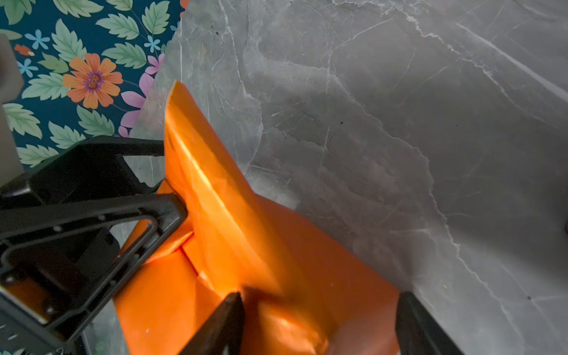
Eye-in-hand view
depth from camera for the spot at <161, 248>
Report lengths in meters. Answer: 0.149 m
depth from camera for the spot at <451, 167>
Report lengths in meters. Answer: 0.176 m
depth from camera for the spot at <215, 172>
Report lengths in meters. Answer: 0.097 m
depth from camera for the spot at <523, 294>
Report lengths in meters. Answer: 0.139 m
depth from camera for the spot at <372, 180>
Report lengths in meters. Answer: 0.214 m
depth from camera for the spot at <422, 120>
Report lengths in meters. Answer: 0.196 m
